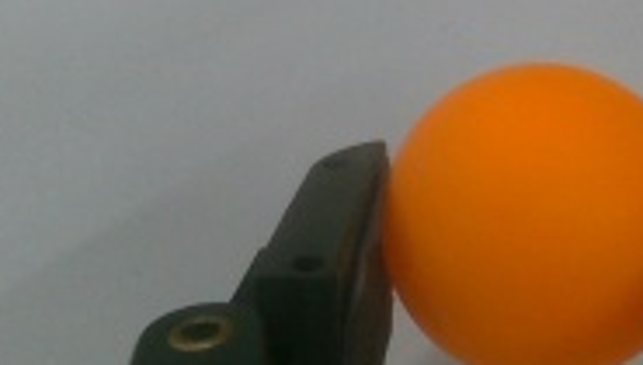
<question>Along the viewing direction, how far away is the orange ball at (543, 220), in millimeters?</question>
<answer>approximately 67 mm</answer>
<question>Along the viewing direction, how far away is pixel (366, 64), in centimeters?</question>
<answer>approximately 18 cm</answer>
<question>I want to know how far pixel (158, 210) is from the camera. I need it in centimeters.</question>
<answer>approximately 16 cm</answer>
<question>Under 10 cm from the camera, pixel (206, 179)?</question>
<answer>nope</answer>
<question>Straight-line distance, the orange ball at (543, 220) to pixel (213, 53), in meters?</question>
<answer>approximately 0.13 m</answer>
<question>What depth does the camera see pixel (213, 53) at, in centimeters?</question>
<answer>approximately 18 cm</answer>
